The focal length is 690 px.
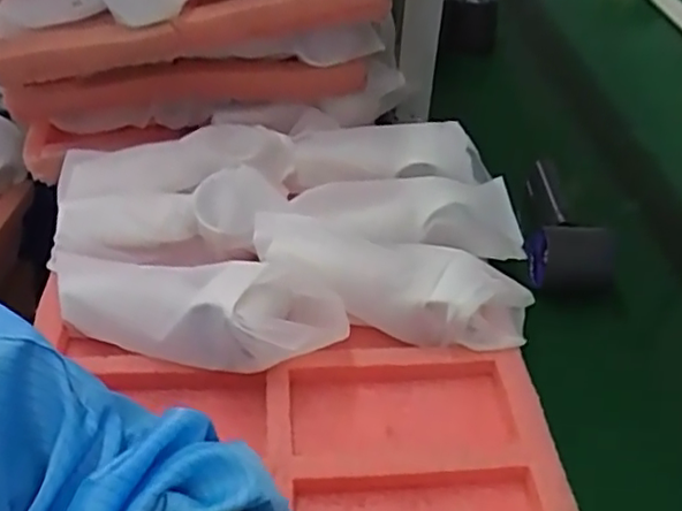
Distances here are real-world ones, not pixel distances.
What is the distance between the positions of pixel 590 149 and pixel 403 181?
0.77 meters

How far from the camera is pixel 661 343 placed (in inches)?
27.27

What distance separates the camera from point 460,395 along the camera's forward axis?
1.518 feet

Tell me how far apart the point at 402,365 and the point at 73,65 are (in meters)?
0.36

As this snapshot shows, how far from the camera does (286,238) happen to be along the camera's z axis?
0.49 meters

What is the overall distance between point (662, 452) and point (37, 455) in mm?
624

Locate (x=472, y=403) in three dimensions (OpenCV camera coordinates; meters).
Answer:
(0.088, 0.099, 0.456)

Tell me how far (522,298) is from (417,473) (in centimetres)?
16.0

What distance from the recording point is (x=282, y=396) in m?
0.45

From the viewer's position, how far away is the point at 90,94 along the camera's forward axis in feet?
2.12

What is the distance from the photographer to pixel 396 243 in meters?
0.50

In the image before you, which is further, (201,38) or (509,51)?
(509,51)

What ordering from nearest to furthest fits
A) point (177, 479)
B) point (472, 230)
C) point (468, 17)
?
point (177, 479)
point (472, 230)
point (468, 17)

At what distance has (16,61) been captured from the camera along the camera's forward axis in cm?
56.4

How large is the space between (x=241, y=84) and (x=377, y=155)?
0.15 m

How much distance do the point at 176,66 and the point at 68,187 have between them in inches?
6.15

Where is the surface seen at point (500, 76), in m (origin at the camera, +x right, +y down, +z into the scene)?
(0.241, -0.270, 1.045)

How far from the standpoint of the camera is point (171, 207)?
20.68 inches

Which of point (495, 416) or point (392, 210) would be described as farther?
point (392, 210)

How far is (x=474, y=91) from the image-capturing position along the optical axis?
111.1 centimetres

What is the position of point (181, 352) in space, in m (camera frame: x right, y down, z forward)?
(-0.103, 0.063, 0.444)

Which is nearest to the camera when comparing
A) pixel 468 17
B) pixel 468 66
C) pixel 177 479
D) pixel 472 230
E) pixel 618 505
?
pixel 177 479

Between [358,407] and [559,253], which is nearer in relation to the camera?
[358,407]
